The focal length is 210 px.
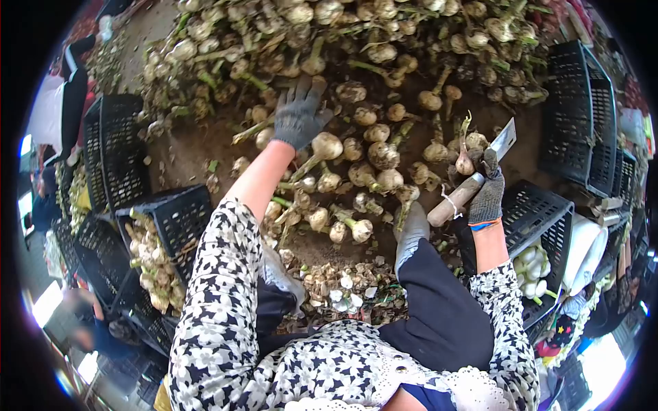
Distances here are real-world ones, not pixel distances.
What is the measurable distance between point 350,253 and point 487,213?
390 millimetres

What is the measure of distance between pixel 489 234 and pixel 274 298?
50.8cm

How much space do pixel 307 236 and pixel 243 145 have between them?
31.3 cm

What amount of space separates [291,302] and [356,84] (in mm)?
579

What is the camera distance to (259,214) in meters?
0.27

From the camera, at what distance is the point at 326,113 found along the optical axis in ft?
1.21

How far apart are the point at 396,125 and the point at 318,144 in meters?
0.19

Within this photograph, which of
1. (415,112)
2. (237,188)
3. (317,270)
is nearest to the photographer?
(237,188)

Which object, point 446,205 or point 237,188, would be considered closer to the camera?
point 237,188

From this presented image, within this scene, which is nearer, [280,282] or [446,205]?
[446,205]

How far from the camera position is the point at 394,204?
0.53m

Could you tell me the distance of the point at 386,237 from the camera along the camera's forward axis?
1.865 ft

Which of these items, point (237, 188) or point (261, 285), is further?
point (261, 285)

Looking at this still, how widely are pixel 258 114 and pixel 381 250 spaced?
481 mm

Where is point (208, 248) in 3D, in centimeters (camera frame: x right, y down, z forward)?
(-15.0, 4.6, 19.6)

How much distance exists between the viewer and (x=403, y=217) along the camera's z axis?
1.599 ft

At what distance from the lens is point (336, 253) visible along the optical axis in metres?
0.60

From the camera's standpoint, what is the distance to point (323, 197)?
0.54m

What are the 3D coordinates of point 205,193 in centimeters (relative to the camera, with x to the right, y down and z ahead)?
(-42.6, -4.4, 54.7)

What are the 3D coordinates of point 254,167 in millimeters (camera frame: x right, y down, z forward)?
(-130, -58, 285)

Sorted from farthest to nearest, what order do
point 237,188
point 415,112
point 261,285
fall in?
point 261,285, point 415,112, point 237,188

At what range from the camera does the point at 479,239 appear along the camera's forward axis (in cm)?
30.1

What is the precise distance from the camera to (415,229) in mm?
512
